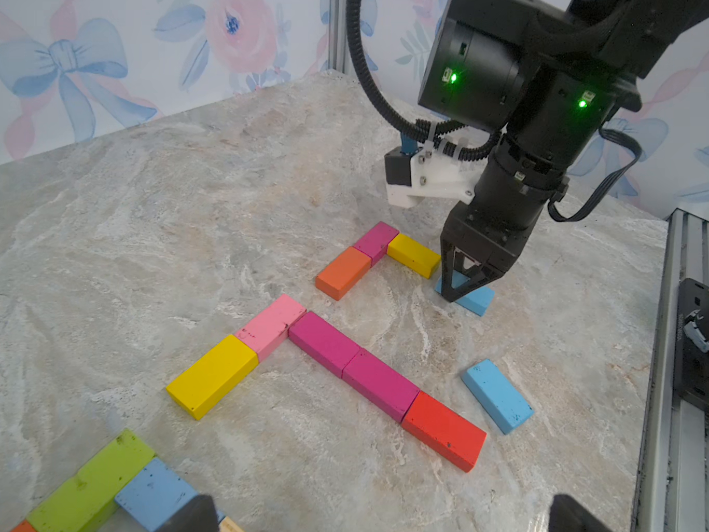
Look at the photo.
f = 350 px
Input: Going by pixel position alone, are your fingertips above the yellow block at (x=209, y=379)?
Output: No
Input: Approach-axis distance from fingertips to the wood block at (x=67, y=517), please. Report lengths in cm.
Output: Around 6.6 centimeters
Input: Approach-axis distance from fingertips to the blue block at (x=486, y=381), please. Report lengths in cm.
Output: Around 18.0 centimeters
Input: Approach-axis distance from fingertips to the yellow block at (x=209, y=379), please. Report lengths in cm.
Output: Around 15.1 centimeters
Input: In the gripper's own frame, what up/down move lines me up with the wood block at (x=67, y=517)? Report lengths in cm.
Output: Down 10.2 centimeters
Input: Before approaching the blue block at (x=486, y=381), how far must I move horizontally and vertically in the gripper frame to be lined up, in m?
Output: Right 0.088 meters, down 0.100 meters
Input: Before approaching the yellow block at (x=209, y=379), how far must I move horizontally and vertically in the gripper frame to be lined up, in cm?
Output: Left 13.2 centimeters, down 7.5 centimeters
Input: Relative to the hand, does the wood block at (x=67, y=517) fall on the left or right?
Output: Left
